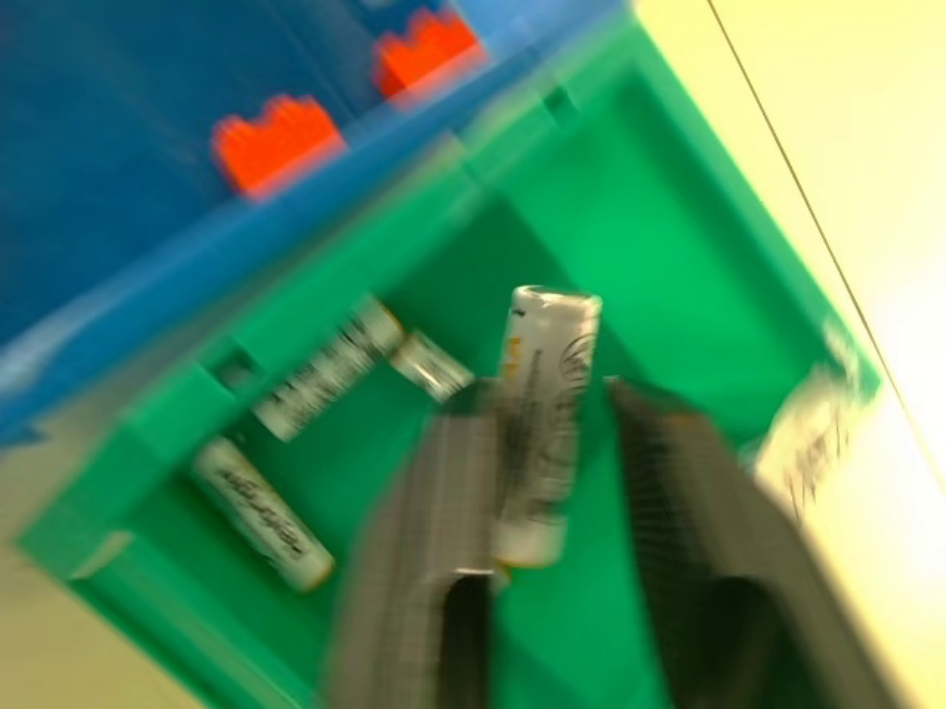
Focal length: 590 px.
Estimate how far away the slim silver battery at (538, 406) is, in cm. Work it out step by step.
Actual span ≈ 4.9 cm
Endpoints: (512, 567), (558, 293)
Span in the image = √((558 − 512)² + (567 − 293)²) = 278 px
Distance = focal length × actual span / span in the image = 590 × 4.9 / 278 = 10.4 cm
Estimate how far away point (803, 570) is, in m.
0.060
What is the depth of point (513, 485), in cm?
10.0
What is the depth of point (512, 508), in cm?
10.0
